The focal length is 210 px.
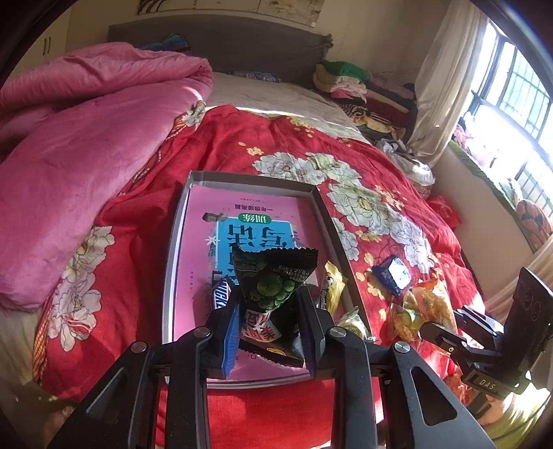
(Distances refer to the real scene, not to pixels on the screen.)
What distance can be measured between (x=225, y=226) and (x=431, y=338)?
0.290 m

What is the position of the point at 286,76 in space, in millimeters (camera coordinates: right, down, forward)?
(130, -1482, 1558)

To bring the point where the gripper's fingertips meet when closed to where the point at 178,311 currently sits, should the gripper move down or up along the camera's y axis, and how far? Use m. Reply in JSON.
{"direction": "down", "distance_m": 0.046}

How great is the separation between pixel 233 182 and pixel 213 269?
0.520ft

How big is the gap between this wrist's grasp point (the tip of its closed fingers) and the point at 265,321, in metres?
0.030

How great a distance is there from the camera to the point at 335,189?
441 millimetres

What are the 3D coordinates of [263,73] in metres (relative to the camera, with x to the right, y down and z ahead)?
(-0.072, -1.407, 1.437)

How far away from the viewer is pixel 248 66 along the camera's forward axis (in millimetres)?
1450

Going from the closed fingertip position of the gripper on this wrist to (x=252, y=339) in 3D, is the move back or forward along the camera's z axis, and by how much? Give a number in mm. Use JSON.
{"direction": "back", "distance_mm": 27}

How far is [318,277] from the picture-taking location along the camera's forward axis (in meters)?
0.286

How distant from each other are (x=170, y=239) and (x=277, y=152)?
360 millimetres

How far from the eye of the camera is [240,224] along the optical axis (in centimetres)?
31.1

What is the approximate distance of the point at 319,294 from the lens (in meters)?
0.270

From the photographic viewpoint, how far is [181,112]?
0.477 meters

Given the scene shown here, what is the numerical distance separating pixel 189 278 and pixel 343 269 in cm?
20.3

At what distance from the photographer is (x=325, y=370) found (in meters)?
0.064

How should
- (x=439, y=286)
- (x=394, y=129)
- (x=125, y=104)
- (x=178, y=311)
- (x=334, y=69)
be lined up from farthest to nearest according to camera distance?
(x=394, y=129), (x=334, y=69), (x=125, y=104), (x=178, y=311), (x=439, y=286)

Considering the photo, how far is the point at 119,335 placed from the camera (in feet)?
0.561

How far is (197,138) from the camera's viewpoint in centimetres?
43.7

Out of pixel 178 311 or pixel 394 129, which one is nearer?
pixel 178 311

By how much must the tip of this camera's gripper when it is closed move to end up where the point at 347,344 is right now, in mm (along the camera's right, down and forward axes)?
(29, 6, -61)

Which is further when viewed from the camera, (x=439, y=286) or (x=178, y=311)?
(x=178, y=311)

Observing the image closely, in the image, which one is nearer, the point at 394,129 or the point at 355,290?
the point at 355,290

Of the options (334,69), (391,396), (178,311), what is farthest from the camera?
(334,69)

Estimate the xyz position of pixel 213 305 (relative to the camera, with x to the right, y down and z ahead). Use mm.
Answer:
(-63, 73, 212)

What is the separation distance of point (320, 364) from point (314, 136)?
2.162 ft

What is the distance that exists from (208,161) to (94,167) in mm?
220
